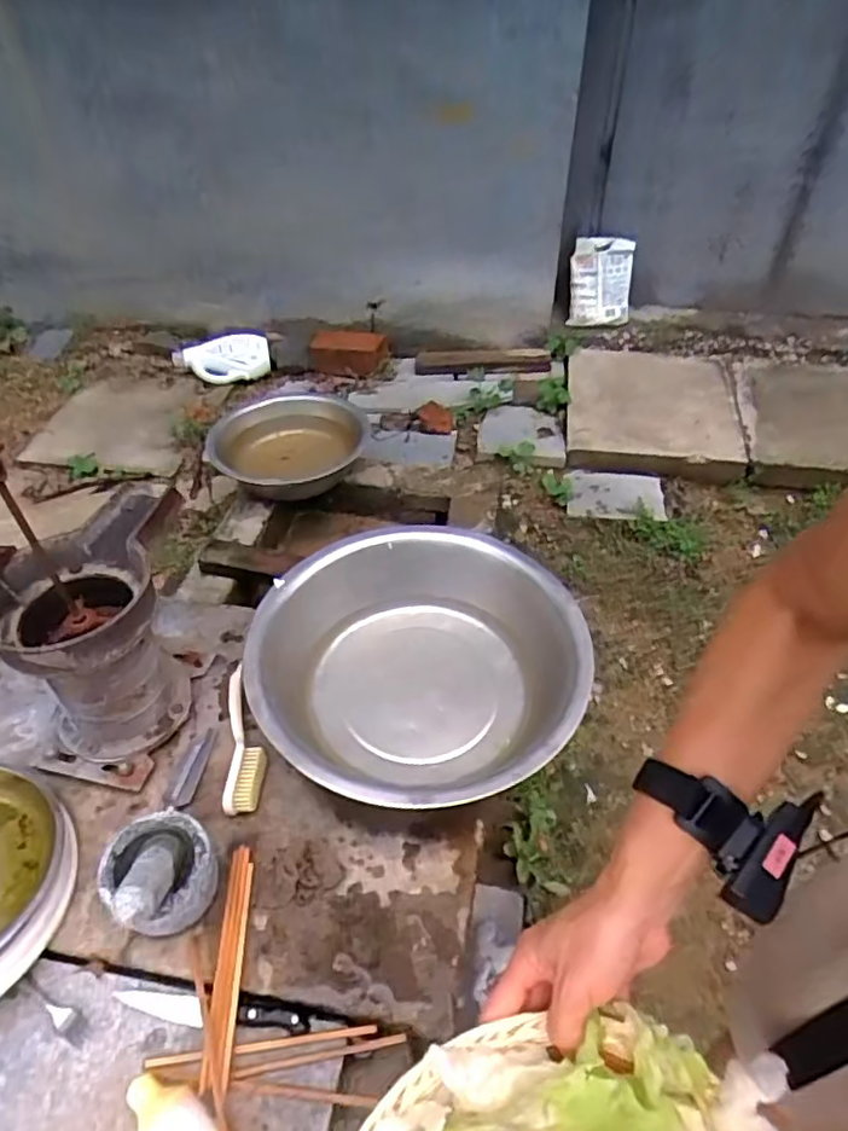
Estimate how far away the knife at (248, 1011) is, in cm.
74.0
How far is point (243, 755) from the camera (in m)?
0.91
